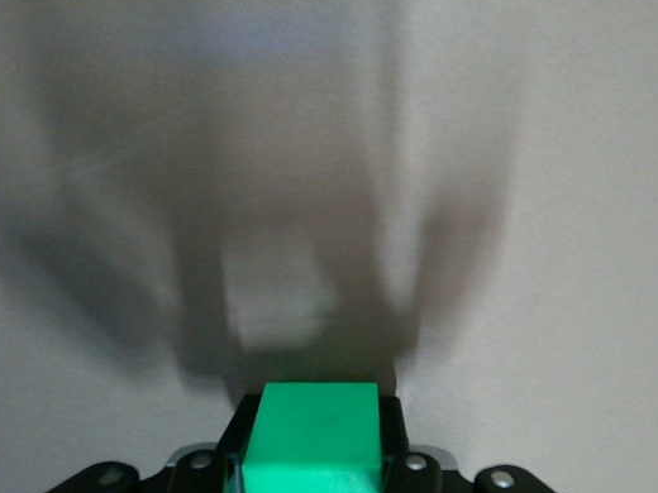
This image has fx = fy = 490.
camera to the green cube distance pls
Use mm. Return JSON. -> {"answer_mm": 129}
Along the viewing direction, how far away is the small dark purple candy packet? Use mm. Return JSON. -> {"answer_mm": null}
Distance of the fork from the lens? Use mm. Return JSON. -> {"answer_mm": null}
